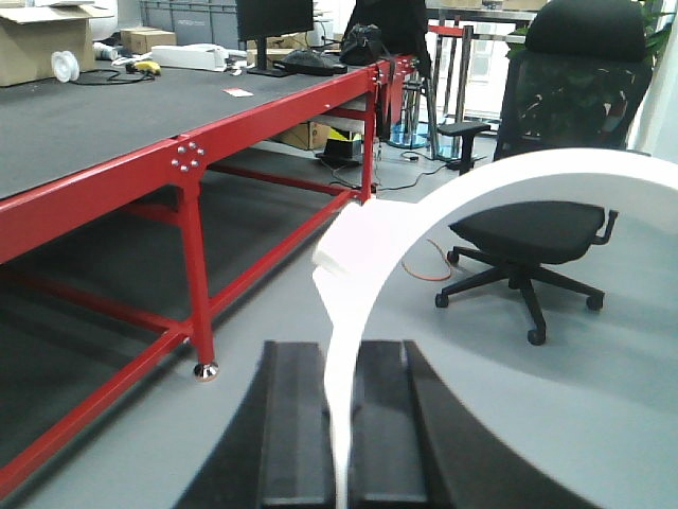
the spot at pixel (x=427, y=222)-the spot at pixel (x=100, y=442) closer to camera:
The spot at pixel (x=427, y=222).
white curved PVC pipe pixel:
(x=424, y=207)
depth reading for the spot at pixel (x=576, y=405):
1.55 metres.
